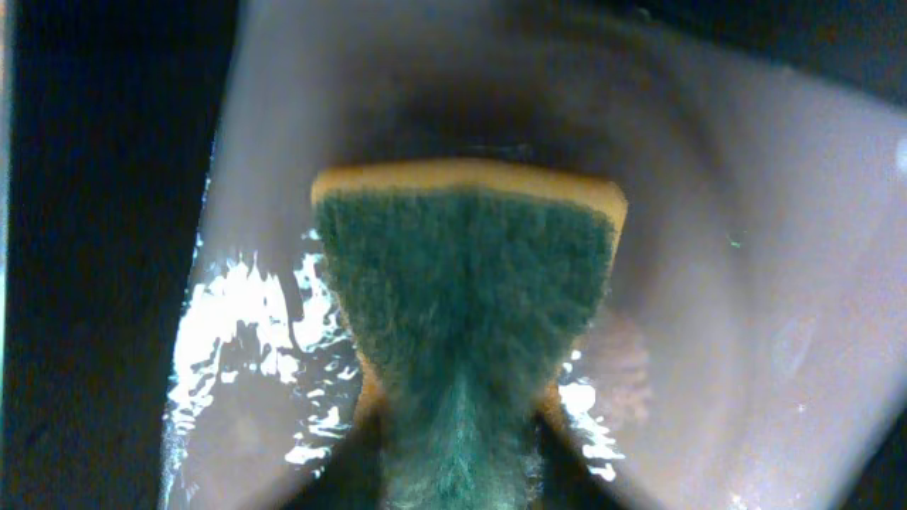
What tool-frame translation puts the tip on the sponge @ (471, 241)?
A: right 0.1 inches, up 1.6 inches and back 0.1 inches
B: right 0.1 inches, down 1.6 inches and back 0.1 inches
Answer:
A: right 0.1 inches, up 1.6 inches and back 0.1 inches
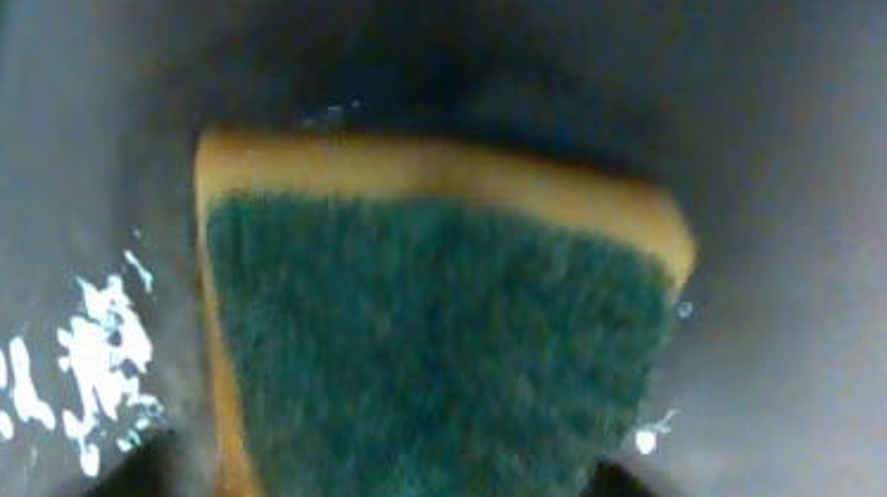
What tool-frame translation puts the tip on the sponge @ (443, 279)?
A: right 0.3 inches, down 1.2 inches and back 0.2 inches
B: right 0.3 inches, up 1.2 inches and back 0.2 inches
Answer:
B: right 0.3 inches, up 1.2 inches and back 0.2 inches
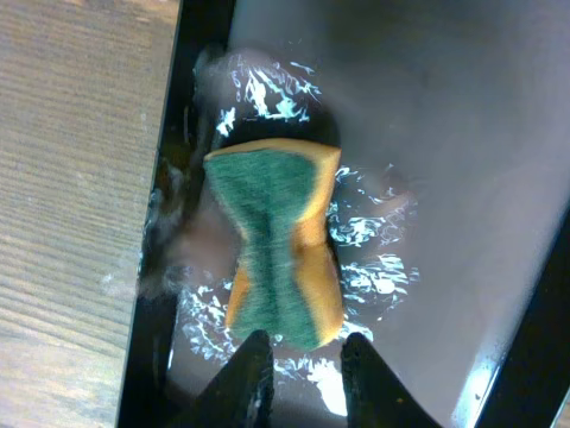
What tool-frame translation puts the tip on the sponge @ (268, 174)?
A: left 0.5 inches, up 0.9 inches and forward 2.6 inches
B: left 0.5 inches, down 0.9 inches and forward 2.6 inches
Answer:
A: left 0.5 inches, up 0.9 inches and forward 2.6 inches
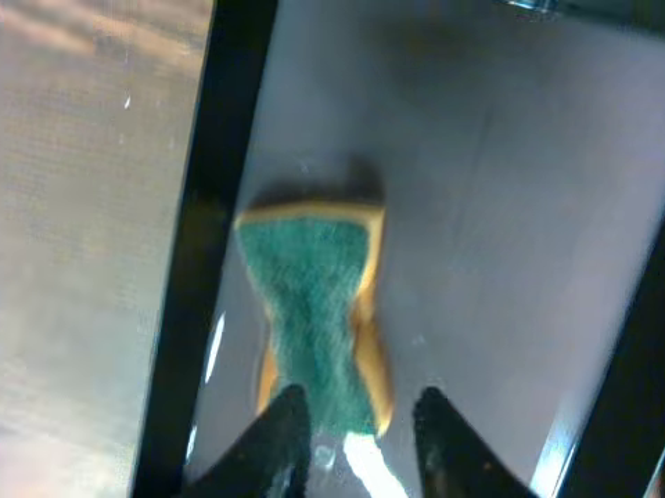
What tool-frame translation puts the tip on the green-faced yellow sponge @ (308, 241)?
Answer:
left 0.7 inches, up 0.2 inches and forward 2.9 inches
